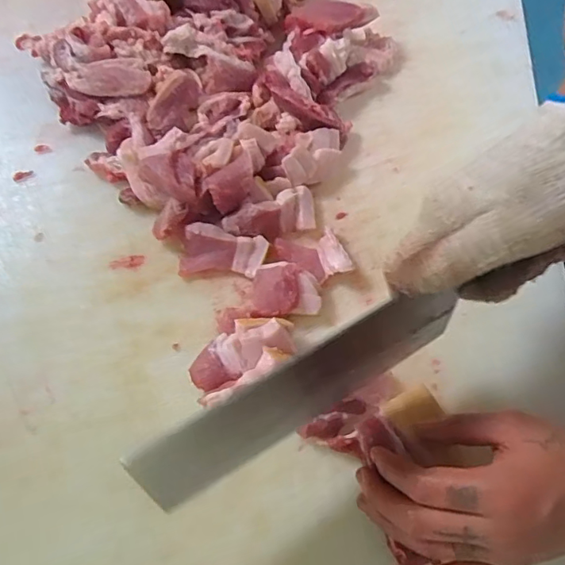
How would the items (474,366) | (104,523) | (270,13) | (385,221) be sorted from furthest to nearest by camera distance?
(270,13) → (385,221) → (474,366) → (104,523)

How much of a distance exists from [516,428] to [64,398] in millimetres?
333

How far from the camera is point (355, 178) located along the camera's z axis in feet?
1.58

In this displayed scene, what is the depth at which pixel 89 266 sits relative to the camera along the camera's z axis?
442mm

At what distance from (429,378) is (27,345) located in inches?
13.10

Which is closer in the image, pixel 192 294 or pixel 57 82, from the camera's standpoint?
pixel 192 294

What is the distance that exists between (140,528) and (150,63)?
0.41 m

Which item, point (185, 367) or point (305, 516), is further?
point (185, 367)

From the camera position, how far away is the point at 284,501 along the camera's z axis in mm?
374

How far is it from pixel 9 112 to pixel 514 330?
1.692 feet

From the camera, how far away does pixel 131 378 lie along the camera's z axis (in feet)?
1.32

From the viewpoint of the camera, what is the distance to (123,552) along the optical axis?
35.8 cm

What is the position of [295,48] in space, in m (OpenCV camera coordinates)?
(0.013, -0.228, 0.495)

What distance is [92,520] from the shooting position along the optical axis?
364 millimetres

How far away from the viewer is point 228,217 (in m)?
0.44

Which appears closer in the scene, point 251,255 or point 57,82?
point 251,255

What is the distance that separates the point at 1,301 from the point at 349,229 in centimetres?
31.0

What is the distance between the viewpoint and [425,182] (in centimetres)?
48.3

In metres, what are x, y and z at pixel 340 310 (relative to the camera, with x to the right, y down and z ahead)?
(0.049, 0.024, 0.429)

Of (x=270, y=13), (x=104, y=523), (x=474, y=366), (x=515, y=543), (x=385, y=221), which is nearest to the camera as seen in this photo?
(x=515, y=543)

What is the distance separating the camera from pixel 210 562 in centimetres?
35.7

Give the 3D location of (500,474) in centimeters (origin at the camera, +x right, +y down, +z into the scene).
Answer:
(13.1, 11.6, 30.3)

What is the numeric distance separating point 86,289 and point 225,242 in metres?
0.13
